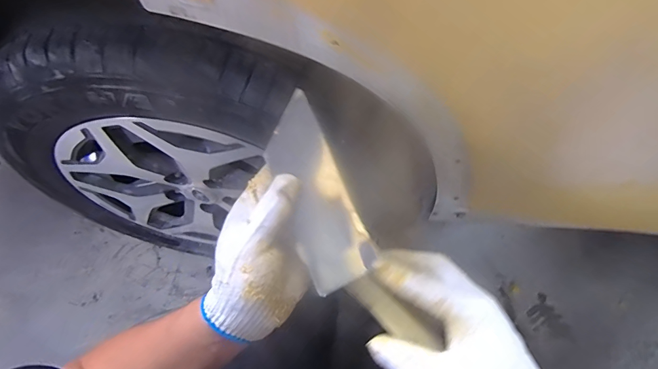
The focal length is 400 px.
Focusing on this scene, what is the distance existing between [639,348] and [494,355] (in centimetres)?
90.8

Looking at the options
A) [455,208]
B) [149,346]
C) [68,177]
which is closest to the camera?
[149,346]

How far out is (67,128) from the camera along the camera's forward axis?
0.582 m

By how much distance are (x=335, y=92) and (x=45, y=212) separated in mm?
1054

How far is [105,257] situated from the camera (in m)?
1.053

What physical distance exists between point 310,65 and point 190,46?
13.9 cm

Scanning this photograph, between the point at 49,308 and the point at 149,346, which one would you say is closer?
the point at 149,346

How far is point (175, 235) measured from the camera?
91.1cm

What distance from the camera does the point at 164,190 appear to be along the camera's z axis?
2.484 ft

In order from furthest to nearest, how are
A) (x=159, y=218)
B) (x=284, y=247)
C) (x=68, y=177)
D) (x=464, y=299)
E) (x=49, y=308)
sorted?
(x=49, y=308) → (x=159, y=218) → (x=68, y=177) → (x=284, y=247) → (x=464, y=299)

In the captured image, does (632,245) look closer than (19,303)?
Yes

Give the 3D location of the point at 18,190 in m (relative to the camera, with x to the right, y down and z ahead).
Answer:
(-0.918, 0.018, 1.189)

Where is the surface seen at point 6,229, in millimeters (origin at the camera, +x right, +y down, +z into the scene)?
(-923, 128, 1152)

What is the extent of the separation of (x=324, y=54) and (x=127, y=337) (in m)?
0.336

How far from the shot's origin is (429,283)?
0.311m

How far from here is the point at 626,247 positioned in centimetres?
91.7

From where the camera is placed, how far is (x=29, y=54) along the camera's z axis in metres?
0.476

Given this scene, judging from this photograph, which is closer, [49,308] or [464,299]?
[464,299]

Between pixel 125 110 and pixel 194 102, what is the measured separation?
101 mm

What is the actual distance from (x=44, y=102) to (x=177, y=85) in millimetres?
182

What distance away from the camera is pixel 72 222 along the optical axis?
1.113 meters

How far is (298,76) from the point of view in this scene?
492 millimetres

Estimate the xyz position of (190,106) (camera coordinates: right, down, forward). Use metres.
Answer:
(-0.165, -0.093, 0.480)
